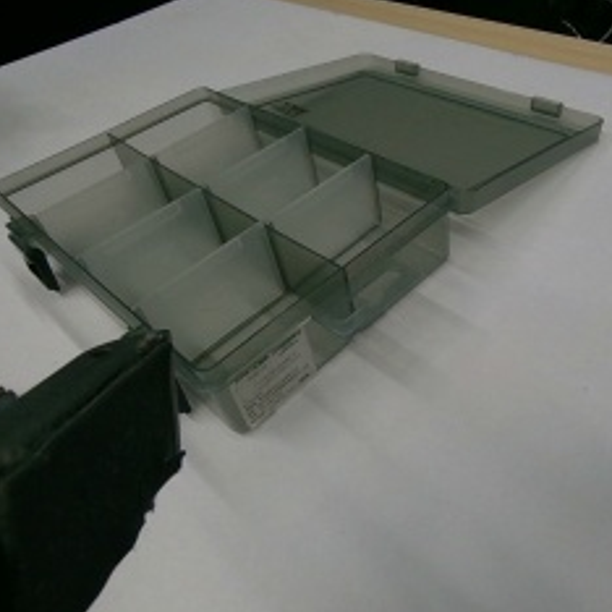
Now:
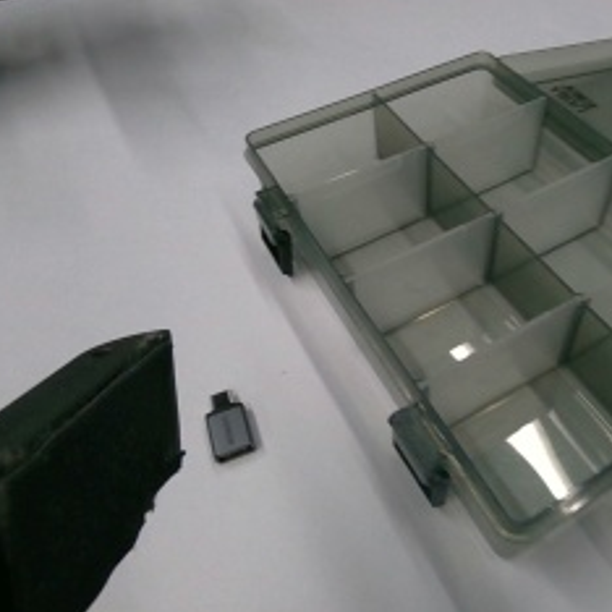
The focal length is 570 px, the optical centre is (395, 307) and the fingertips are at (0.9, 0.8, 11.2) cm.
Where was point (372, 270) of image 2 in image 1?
[98, 248]
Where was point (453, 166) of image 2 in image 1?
[171, 166]
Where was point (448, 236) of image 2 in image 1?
[164, 211]
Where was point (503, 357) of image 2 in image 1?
[214, 282]
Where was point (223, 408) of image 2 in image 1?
out of view
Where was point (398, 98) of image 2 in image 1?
[135, 135]
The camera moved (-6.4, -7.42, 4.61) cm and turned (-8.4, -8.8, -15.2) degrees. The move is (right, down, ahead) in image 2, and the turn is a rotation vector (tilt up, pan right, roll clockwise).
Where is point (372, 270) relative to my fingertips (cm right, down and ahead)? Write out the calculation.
Match in image 1: (98, 248)
Lens distortion: small
With the camera's turn undone = (98, 248) rotated by (8.4, 8.8, 15.2) degrees = (228, 105)
Parallax in y = 105 - 270 = -165 px
Pixels from centre = 105 - 307 = -202 px
Depth = (focal length · move down - pixels from centre · move ahead) / parallax = (570 · (-7.42) - (-202) · 4.61) / (-165) = (-4229.4 - (-931.22)) / (-165) = -3298.18 / (-165) = 20.0 cm
Right of the camera = (x - centre x) · depth / focal length = (372 - 395) · 20.0 / 570 = -0.8 cm
Down from the camera = (y - centre y) · depth / focal length = (270 - 307) · 20.0 / 570 = -1.3 cm
Offset = (right, down, depth) - fingertips = (-0.8, -1.3, 20.0) - (0.9, 0.8, 11.2) = (-1.7, -2.1, 8.8) cm
Between the fingers? no
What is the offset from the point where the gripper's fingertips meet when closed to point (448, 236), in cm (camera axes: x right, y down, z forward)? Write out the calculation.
Match in image 1: (164, 211)
Lens distortion: small
With the camera's turn undone = (164, 211) rotated by (8.4, 8.8, 15.2) degrees = (296, 83)
Parallax in y = 83 - 236 = -153 px
Pixels from centre = 83 - 307 = -224 px
Depth = (focal length · move down - pixels from centre · move ahead) / parallax = (570 · (-7.42) - (-224) · 4.61) / (-153) = (-4229.4 - (-1032.64)) / (-153) = -3196.76 / (-153) = 20.9 cm
Right of the camera = (x - centre x) · depth / focal length = (448 - 395) · 20.9 / 570 = 1.9 cm
Down from the camera = (y - centre y) · depth / focal length = (236 - 307) · 20.9 / 570 = -2.6 cm
Offset = (right, down, depth) - fingertips = (1.9, -2.6, 20.9) - (0.9, 0.8, 11.2) = (1.0, -3.4, 9.7) cm
Between the fingers? no
